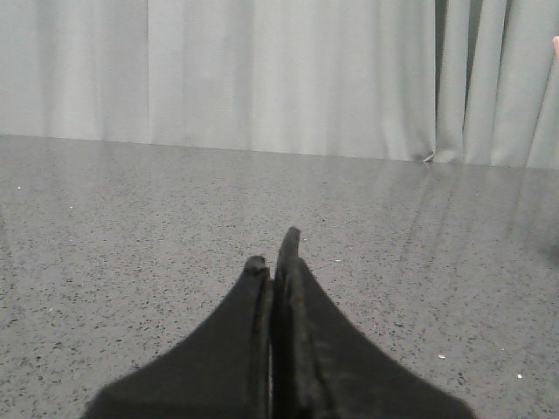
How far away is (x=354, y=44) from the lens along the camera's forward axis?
0.738m

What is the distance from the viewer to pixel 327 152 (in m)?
0.805

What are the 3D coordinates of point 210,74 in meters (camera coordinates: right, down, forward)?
(-0.121, -0.202, 0.750)

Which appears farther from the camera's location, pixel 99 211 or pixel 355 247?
pixel 99 211

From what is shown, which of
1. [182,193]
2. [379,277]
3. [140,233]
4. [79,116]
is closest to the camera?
[379,277]

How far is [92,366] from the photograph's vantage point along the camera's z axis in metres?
0.237

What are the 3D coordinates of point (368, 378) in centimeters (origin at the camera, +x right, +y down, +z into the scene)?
(1.3, 2.8, 6.5)

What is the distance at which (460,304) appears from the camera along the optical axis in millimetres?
326

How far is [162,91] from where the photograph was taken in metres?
0.757

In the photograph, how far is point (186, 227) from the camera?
0.434 meters

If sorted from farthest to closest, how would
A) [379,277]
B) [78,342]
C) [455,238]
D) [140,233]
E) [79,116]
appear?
[79,116] → [455,238] → [140,233] → [379,277] → [78,342]

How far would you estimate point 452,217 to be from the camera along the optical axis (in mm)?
516

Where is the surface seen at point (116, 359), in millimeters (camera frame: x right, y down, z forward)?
(-93, 96, 244)

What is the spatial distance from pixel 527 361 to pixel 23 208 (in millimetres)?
471

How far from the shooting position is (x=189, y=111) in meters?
0.770

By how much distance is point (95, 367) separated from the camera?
23.7cm

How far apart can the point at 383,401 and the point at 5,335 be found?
0.896 feet

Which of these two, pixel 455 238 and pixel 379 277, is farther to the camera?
pixel 455 238

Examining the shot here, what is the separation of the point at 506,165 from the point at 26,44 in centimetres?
88.5

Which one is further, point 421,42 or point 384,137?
point 384,137

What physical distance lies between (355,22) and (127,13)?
0.380m

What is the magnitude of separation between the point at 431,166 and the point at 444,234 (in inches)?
13.48

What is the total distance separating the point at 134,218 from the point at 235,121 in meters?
0.374
